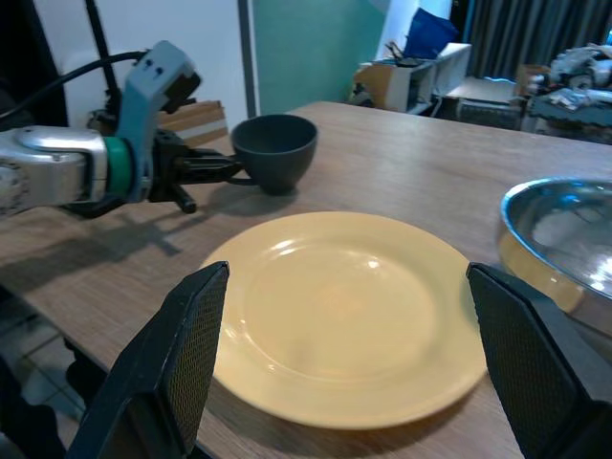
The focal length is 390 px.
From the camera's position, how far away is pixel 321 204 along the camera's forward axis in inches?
16.93

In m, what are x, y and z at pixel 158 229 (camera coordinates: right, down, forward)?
(-0.158, 0.006, 0.406)

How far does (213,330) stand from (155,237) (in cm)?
32.6

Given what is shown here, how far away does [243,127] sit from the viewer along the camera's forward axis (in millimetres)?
467

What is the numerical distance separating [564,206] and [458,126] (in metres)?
0.411

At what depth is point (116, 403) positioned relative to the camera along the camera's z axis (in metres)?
0.061

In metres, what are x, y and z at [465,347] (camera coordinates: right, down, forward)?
(0.097, 0.077, 0.237)

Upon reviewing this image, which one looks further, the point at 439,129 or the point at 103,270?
the point at 439,129

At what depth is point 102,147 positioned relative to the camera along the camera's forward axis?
0.299 m

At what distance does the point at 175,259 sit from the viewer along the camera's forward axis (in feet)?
1.167

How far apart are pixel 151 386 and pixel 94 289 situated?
0.980 feet

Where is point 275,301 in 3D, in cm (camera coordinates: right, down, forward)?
(-2.4, 5.9, 28.9)

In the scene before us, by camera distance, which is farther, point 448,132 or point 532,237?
point 448,132

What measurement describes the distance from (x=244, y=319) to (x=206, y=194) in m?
0.238

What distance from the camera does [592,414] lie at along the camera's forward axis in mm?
62

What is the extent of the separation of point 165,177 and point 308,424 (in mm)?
242

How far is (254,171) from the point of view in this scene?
41.9 cm

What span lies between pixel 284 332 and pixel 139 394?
0.680 ft

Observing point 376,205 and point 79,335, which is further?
point 376,205

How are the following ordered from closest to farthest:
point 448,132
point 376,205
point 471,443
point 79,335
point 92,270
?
point 471,443 < point 79,335 < point 92,270 < point 376,205 < point 448,132

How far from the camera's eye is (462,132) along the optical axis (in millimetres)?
633

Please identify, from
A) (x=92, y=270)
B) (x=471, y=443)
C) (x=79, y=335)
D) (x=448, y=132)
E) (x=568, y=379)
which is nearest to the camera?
(x=568, y=379)

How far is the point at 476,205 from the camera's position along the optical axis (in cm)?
42.0
